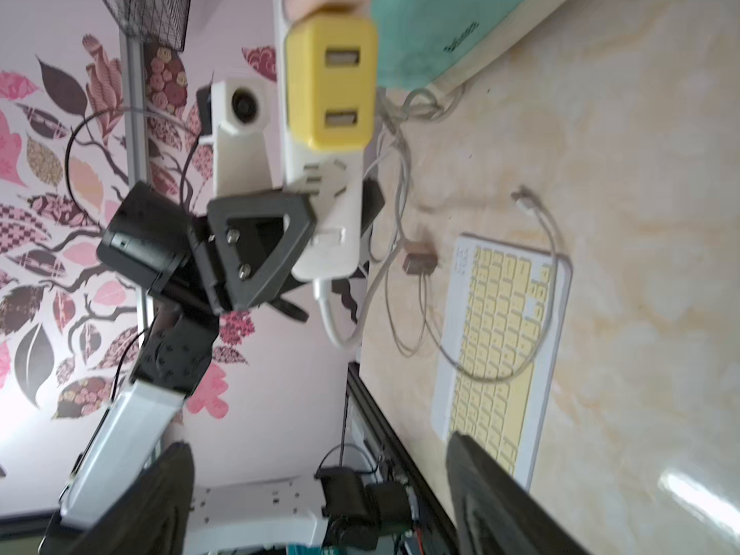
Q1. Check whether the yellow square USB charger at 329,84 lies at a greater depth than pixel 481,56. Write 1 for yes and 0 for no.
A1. 0

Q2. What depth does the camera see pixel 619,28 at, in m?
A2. about 0.281 meters

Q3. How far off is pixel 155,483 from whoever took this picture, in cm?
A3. about 7.2 centimeters

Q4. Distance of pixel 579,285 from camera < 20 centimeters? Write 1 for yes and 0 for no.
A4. 0

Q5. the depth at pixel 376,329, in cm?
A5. about 67.9 centimeters

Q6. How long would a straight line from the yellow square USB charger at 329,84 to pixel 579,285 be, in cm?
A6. about 27.6 centimeters

